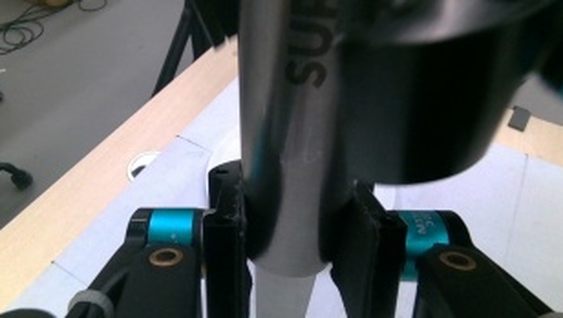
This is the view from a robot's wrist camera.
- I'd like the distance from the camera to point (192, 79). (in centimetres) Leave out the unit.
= 58.9
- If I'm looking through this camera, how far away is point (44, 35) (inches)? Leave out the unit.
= 68.0
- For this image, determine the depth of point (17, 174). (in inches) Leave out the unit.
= 45.3
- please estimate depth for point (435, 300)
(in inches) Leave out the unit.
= 2.5
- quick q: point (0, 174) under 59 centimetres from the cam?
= no
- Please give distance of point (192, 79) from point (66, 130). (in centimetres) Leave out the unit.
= 99.5
